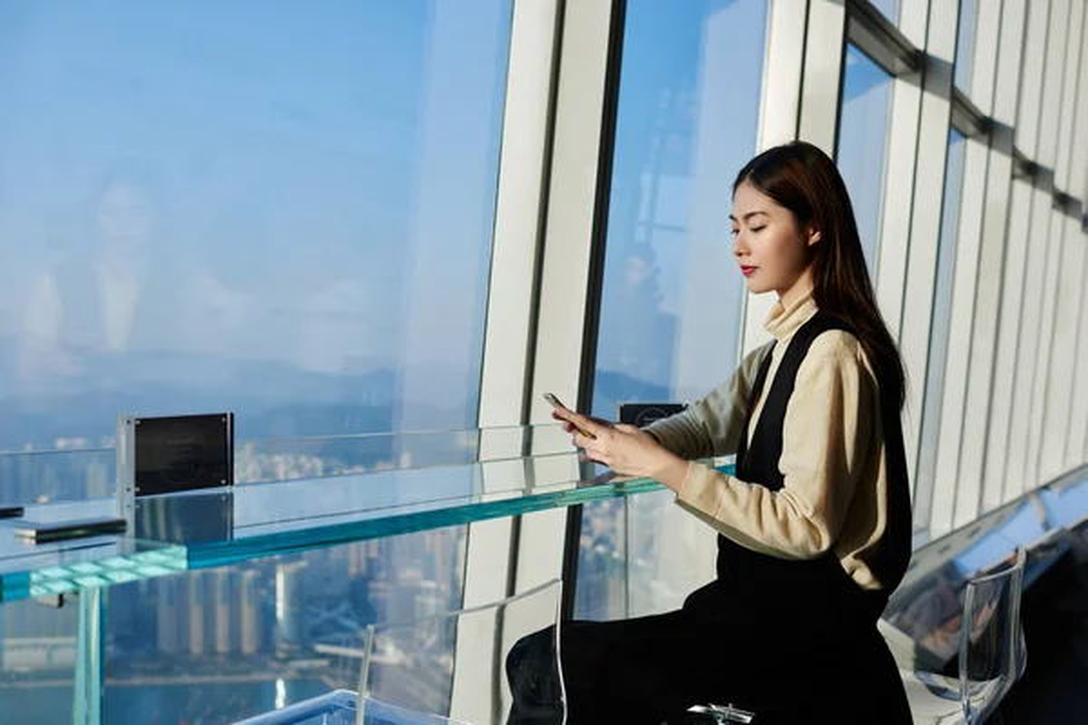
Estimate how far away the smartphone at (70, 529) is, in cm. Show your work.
Edge pixels: (14, 535), (126, 525)
Real span across the line of sight ≈ 10.7 cm
Span in pixels = √((126 − 14)² + (535 − 525)²) = 112 px
Focal length ≈ 1270 px
Depth = focal length × real span / span in pixels = 1270 × 10.7 / 112 = 121.3 cm
